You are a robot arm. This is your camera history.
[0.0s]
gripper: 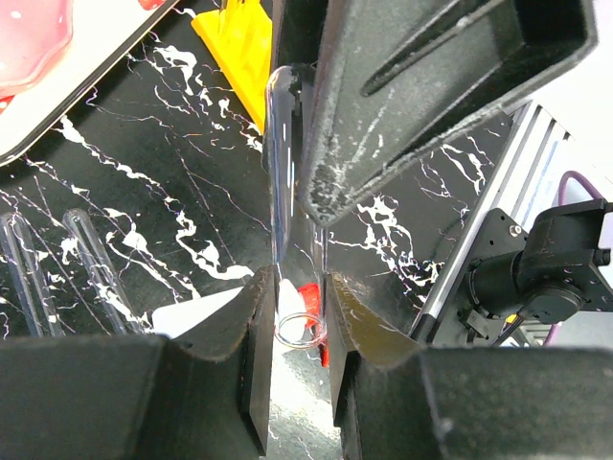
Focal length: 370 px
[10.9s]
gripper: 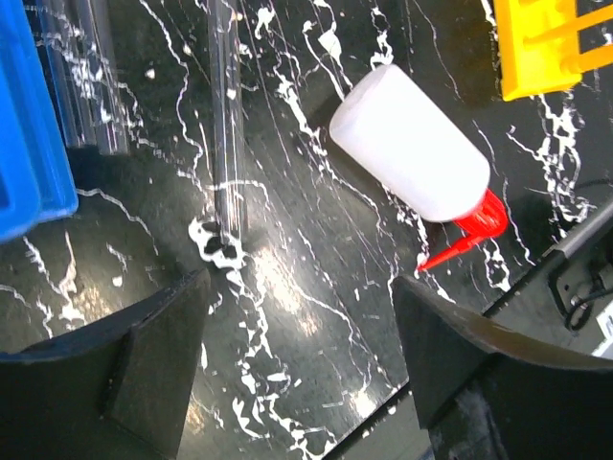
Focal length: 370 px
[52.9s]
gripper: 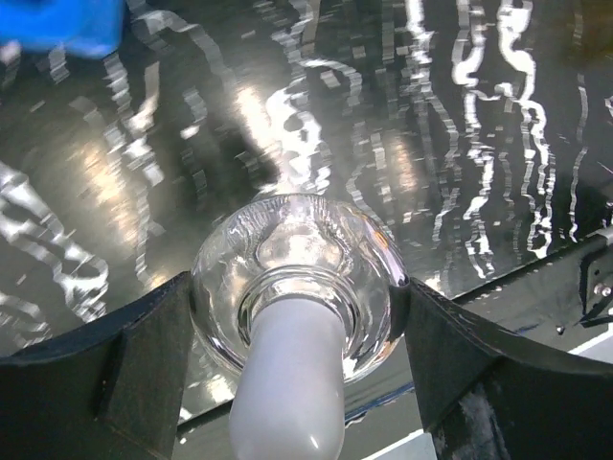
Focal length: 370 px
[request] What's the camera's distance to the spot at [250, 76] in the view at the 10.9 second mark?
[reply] 24 centimetres
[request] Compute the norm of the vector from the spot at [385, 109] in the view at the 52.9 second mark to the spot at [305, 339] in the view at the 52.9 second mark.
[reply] 19 centimetres
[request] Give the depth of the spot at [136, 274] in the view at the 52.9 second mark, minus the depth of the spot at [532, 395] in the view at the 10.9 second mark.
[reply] 18 centimetres
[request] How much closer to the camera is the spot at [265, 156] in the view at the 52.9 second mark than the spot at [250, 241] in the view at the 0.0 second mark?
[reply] 11 centimetres
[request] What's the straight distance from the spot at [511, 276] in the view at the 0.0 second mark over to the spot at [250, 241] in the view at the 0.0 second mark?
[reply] 25 centimetres
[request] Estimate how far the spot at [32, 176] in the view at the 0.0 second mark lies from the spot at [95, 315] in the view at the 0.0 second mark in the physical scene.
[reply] 12 centimetres
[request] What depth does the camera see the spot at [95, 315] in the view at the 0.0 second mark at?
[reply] 28 centimetres
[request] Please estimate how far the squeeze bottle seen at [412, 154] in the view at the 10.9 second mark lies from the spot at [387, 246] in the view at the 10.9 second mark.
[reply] 8 centimetres
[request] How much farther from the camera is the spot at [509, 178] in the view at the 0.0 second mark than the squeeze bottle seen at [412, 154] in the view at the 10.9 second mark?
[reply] 25 centimetres
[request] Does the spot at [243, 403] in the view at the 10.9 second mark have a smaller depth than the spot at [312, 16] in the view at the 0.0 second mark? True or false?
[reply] false
